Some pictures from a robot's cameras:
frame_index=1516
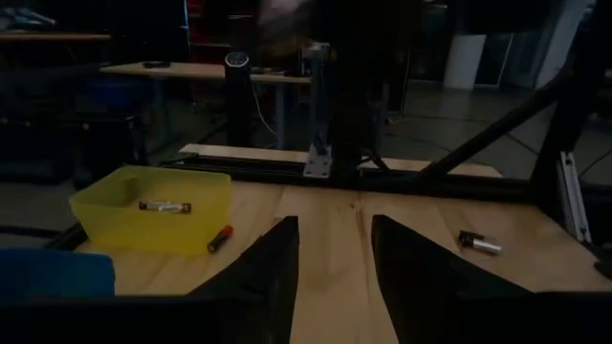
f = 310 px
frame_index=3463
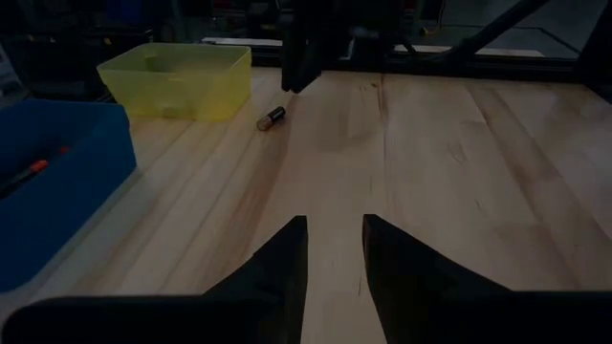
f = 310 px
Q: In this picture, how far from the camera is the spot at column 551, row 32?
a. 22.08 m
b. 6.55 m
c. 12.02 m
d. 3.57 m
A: d
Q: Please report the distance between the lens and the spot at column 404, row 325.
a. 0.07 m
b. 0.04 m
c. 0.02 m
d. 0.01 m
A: a
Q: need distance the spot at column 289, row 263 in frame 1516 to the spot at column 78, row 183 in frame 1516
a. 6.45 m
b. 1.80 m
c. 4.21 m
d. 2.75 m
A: d
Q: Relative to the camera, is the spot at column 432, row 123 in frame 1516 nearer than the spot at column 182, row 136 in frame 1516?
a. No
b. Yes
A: a
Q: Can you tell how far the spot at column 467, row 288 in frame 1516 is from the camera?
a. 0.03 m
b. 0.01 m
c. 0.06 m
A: c
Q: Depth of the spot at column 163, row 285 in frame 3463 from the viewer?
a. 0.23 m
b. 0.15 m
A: a
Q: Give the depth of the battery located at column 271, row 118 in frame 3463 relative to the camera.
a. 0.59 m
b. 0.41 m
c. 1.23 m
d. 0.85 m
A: b
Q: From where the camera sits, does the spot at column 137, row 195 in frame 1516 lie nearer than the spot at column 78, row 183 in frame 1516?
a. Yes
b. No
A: a
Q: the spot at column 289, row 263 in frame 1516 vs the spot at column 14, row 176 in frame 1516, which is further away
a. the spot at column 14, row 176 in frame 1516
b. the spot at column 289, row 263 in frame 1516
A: a
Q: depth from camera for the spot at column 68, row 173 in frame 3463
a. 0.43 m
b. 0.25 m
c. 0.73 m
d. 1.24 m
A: b
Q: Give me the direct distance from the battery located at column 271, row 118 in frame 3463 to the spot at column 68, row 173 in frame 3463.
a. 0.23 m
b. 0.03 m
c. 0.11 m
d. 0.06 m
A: a
